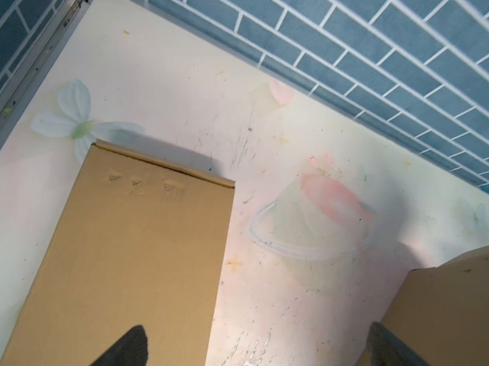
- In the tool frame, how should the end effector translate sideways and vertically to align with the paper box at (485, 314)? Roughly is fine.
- 26 centimeters to the right, then 13 centimeters down
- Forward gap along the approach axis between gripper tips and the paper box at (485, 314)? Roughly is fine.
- 11 centimeters
